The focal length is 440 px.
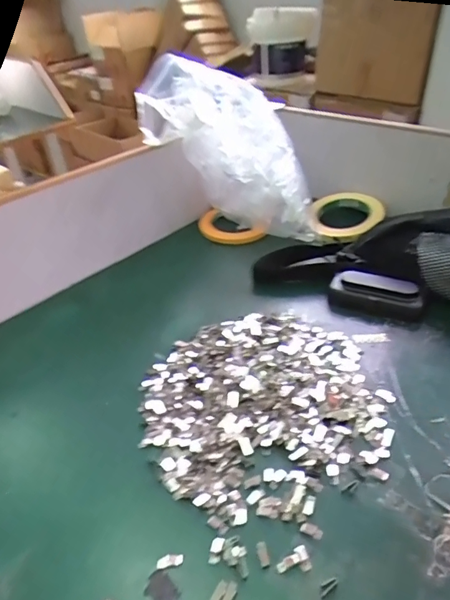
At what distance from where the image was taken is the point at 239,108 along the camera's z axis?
555 mm

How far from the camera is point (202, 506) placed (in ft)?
1.051

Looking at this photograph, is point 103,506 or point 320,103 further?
point 320,103

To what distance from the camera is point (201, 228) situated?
65.5cm

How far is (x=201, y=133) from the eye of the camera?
1.779ft

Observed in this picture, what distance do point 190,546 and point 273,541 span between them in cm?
5.8

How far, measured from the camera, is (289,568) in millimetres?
287

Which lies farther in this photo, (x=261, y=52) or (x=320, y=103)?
(x=261, y=52)

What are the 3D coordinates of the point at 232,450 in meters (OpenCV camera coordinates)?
(0.006, 0.123, 0.356)

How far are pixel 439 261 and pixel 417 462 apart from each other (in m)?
0.228

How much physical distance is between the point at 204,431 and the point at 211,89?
390 mm

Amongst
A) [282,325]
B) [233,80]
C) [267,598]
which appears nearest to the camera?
[267,598]

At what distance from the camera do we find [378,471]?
33.6 centimetres

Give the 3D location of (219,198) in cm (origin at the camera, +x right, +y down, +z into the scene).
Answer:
(-0.8, -14.2, 60.7)

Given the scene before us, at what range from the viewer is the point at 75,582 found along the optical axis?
0.945 feet

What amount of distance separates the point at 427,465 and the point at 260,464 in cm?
12.9

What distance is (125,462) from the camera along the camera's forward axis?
36.0cm

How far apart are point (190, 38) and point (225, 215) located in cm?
174.5

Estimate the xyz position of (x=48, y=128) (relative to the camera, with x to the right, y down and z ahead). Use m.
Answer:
(-0.493, -0.479, 1.216)

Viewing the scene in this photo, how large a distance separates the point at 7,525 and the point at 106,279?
0.314 meters

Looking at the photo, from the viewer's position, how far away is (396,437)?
0.358 meters

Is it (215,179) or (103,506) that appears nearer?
(103,506)

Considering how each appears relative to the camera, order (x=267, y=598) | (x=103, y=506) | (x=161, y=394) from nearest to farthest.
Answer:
(x=267, y=598) < (x=103, y=506) < (x=161, y=394)
